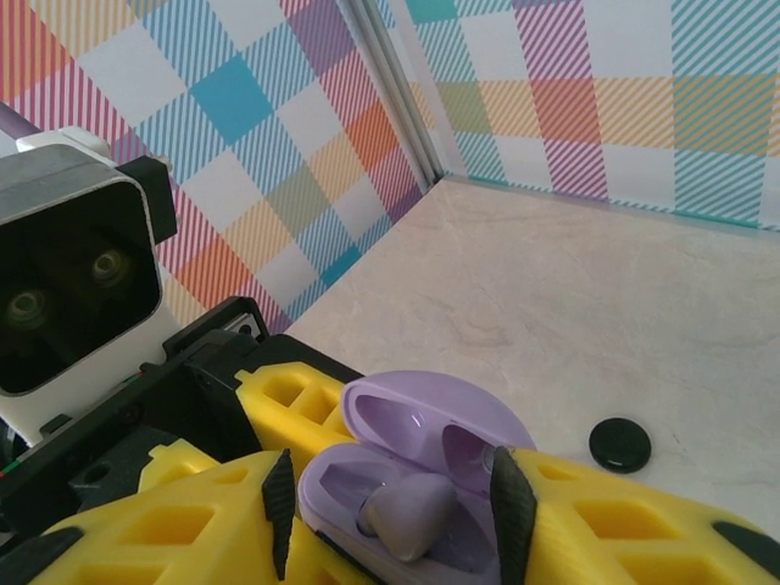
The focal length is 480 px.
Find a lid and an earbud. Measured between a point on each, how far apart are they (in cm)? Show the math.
Lid: pixel (436, 421), depth ~ 10.0 cm
Earbud: pixel (407, 523), depth ~ 8.8 cm
Gap in the image plane ~ 1.7 cm
Depth gap = 10.0 - 8.8 = 1.2 cm
Total distance = sqrt(gap in the image plane**2 + depth gap**2) = sqrt(1.7**2 + 1.2**2) = 2.1 cm
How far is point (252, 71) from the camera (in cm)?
65.3
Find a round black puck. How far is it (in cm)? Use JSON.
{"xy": [618, 444], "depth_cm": 41.0}
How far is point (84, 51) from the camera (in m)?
0.528
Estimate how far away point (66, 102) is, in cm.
53.1
